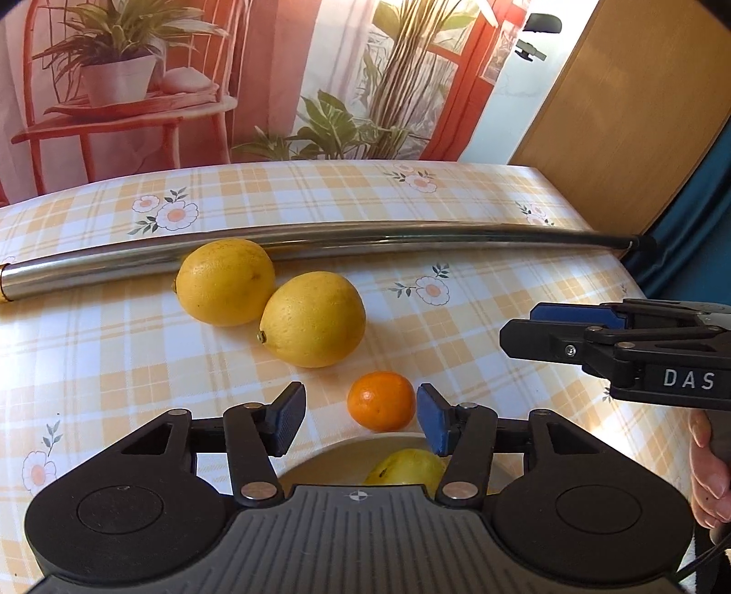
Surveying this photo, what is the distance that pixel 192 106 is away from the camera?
466 mm

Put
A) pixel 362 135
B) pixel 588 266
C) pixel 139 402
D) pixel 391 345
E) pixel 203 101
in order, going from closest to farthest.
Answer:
pixel 139 402, pixel 391 345, pixel 588 266, pixel 203 101, pixel 362 135

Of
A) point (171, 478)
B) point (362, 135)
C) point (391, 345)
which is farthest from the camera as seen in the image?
point (362, 135)

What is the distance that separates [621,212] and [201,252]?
2.270 feet

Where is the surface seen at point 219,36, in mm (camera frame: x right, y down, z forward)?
(-221, -433, 378)

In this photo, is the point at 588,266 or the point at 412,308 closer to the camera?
the point at 412,308

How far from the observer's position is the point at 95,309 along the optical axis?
19.0cm

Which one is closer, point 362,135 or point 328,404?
point 328,404

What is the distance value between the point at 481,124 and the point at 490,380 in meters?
0.64

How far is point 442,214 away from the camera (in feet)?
1.16

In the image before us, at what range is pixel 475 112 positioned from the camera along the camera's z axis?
0.61 metres

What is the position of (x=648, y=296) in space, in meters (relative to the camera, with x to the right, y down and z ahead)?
(0.606, -0.027, 0.524)

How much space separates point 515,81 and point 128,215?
3.559 ft

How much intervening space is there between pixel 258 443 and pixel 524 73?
108.6 centimetres

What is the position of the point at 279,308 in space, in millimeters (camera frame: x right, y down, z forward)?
(-43, 0, 181)

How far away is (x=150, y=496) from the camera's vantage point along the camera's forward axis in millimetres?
50

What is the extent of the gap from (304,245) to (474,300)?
15.2cm

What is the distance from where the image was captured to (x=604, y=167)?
18.45 inches

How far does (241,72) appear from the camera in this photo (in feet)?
1.48

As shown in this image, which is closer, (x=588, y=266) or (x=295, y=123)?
(x=588, y=266)

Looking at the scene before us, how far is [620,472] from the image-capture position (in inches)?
2.05

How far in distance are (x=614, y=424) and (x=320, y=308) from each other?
0.29 metres

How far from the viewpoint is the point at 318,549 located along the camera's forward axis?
0.144 ft
